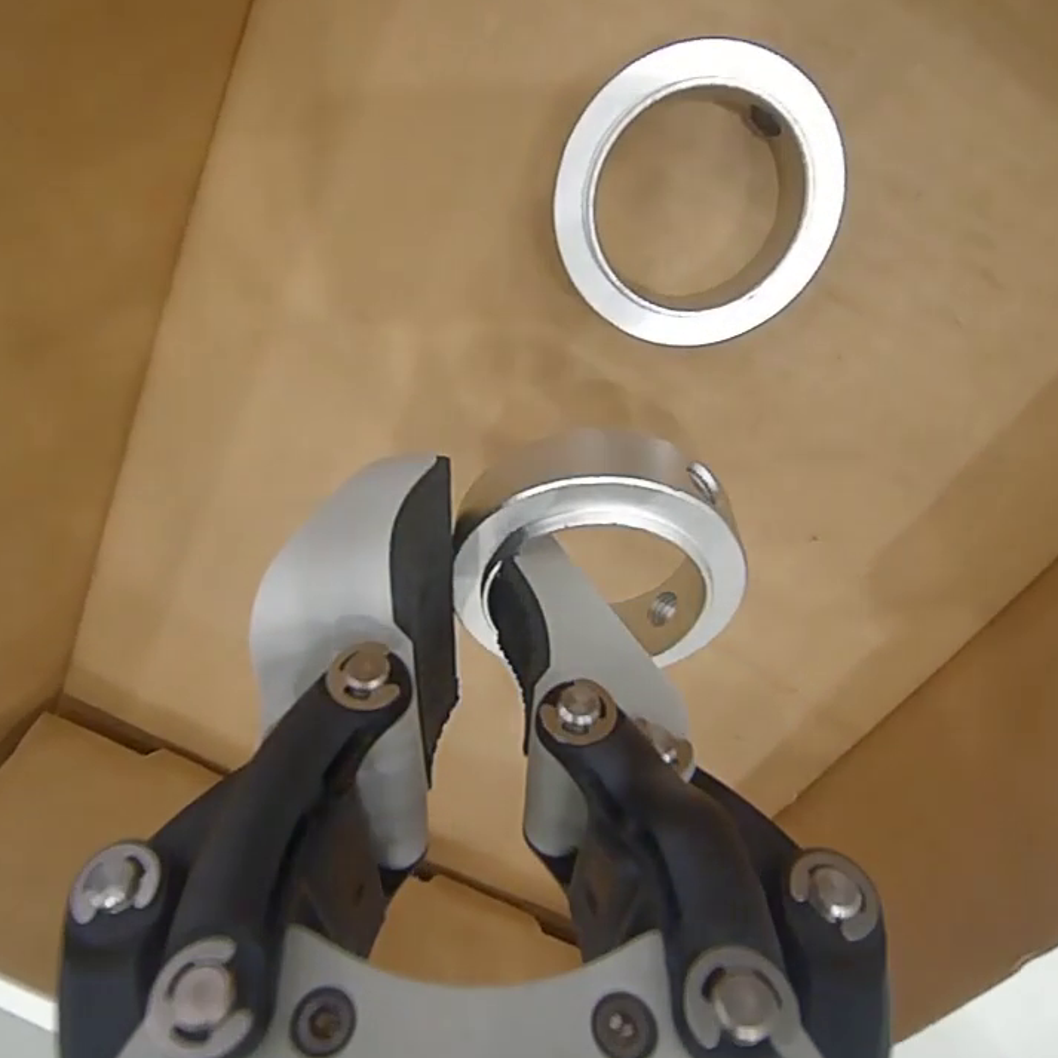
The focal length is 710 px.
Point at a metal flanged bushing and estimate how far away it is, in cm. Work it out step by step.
Pixel: (745, 76)
Endpoints: (698, 39), (698, 345)
Size in pixels = 345 − 39 = 306 px
True size ≈ 4.9 cm
Depth = focal length × true size / size in pixels = 710 × 4.9 / 306 = 11.4 cm
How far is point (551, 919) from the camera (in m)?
0.231
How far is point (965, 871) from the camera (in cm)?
14.5
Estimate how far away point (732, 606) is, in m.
0.120
